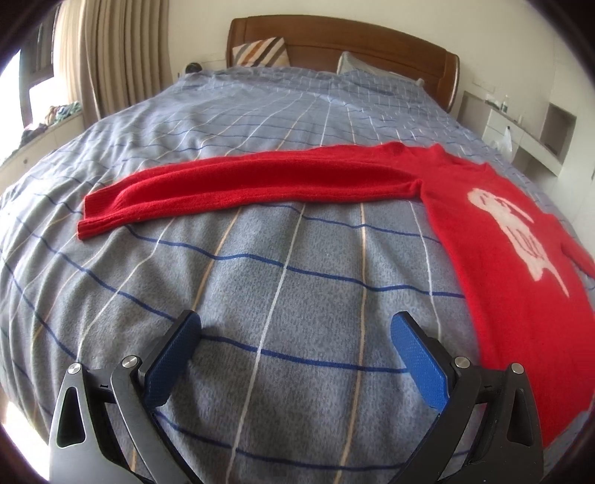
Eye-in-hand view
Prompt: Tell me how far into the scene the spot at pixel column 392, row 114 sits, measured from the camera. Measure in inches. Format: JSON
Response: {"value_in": 22.9}

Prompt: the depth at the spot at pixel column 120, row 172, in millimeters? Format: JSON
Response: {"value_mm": 204}

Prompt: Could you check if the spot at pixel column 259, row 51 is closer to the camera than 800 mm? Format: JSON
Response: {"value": false}

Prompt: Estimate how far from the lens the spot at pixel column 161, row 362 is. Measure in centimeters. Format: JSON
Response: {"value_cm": 6.3}

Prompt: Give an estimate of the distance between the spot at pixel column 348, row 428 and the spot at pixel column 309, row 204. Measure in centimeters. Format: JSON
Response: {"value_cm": 15.0}

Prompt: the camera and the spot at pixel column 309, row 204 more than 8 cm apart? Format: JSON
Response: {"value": true}

